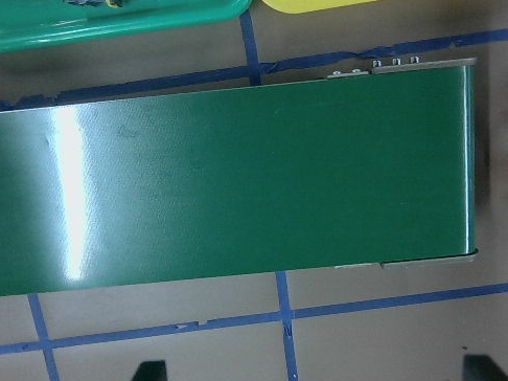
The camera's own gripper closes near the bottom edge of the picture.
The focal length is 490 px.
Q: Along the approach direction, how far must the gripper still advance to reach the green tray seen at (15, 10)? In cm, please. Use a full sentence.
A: Along where the gripper points, the separation between its tips and the green tray seen at (15, 10) is 27.7 centimetres.
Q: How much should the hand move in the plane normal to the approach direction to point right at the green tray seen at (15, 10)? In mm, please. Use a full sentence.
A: In the tool frame, pointing the fingers straight at the green tray seen at (15, 10) calls for a shift of 237 millimetres to the left and 185 millimetres up.
